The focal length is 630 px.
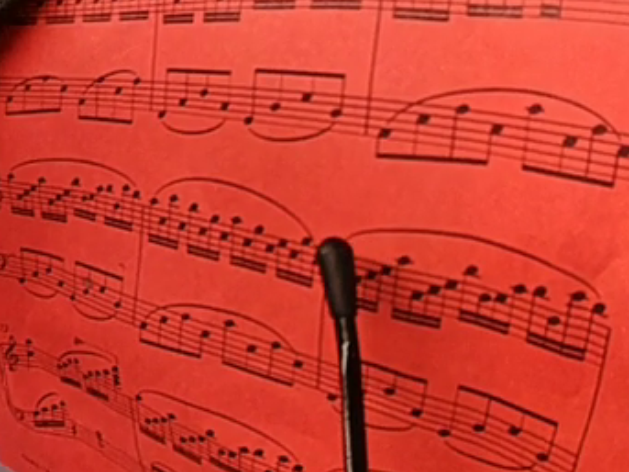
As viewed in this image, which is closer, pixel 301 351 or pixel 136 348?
pixel 301 351

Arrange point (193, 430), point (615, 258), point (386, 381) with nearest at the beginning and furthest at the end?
1. point (615, 258)
2. point (386, 381)
3. point (193, 430)

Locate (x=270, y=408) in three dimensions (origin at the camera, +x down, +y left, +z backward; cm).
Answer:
(3.4, 0.9, -12.1)

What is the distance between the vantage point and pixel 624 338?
82 mm

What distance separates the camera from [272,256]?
0.116m

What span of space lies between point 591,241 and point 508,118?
0.070 feet

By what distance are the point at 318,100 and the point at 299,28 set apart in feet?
0.044

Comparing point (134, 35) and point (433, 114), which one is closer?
point (433, 114)

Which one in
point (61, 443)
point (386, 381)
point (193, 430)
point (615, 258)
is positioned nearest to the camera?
point (615, 258)

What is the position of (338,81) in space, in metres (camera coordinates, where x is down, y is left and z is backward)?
(-0.025, -0.004, -0.102)

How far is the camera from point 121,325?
139 millimetres

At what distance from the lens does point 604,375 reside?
0.085m

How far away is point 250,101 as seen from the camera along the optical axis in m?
0.112

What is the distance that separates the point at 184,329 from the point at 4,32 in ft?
0.276

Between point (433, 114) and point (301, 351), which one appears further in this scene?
point (301, 351)

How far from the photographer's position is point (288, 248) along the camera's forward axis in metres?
0.113

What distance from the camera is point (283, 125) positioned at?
0.109 metres

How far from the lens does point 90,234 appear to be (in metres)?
0.138

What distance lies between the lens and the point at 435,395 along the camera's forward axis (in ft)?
0.326

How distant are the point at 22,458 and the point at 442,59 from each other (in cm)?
16.9

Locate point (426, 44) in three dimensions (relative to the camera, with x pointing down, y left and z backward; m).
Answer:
(-0.029, -0.017, -0.093)

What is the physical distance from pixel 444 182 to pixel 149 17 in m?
0.070

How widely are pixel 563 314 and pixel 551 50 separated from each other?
38 mm
